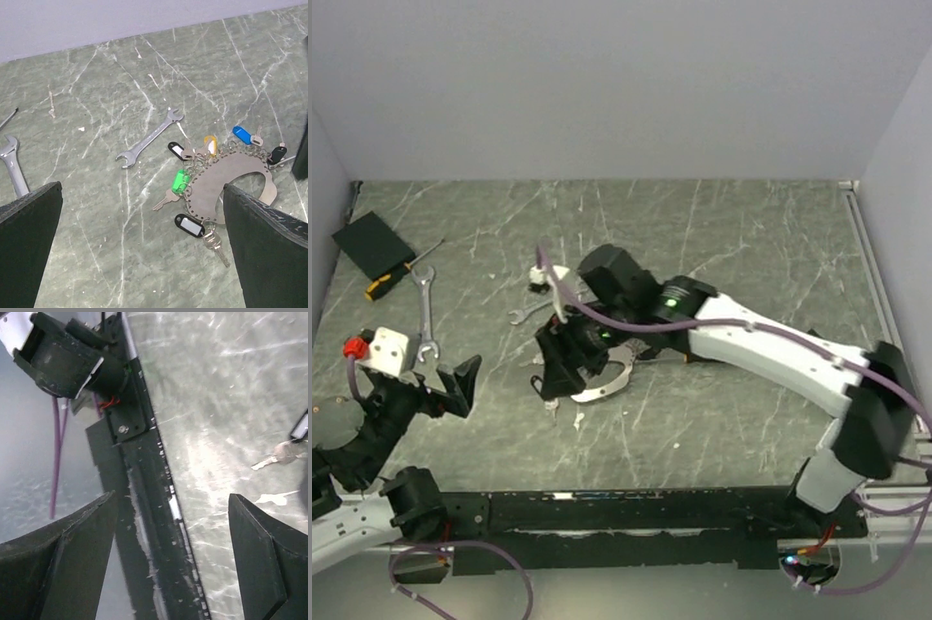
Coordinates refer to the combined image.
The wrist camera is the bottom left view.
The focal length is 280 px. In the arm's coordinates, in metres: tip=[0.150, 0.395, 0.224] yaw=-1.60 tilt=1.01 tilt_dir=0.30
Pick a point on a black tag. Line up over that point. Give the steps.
Black tag: at (305, 422)
Going straight down, the gripper lands at: (260, 488)
Gap right in the picture ≈ 0.053 m
Gap up in the picture ≈ 0.077 m
Picture right, in the arm's axes = (cos(yaw), sin(yaw)) = (cos(-1.60), sin(-1.60)) = (-0.029, -1.000)
Picture up, in the arm's axes = (-sin(yaw), cos(yaw)) = (1.000, -0.029)
Move = gap right * picture right + gap up * picture up = 0.053 * (-0.029, -1.000) + 0.077 * (1.000, -0.029) = (0.075, -0.055) m
Target = tip + move = (0.150, 0.395) + (0.075, -0.055) = (0.225, 0.340) m
Length of the move = sqrt(0.075^2 + (-0.055)^2) = 0.093 m
Lined up before the move (within 0.02 m)? 0.093 >= 0.02, so no
